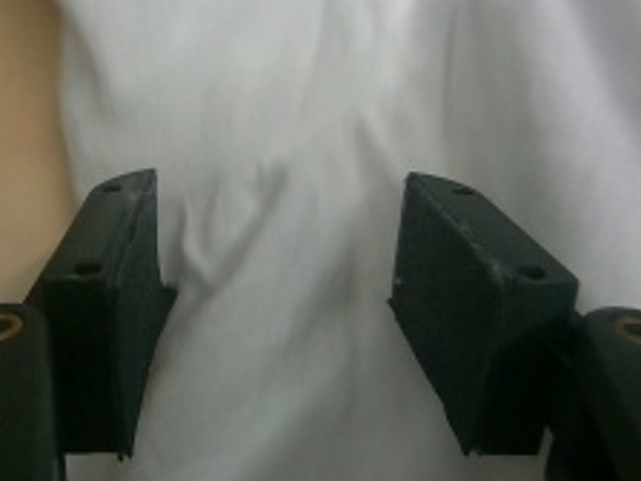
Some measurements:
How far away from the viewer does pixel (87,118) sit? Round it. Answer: Approx. 13cm.
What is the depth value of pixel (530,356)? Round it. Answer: Approx. 8cm.
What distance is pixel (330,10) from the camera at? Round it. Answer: Approx. 17cm.
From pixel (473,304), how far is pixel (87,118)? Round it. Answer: Approx. 9cm.
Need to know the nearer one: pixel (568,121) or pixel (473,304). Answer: Pixel (473,304).
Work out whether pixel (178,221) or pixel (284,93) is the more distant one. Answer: Pixel (284,93).
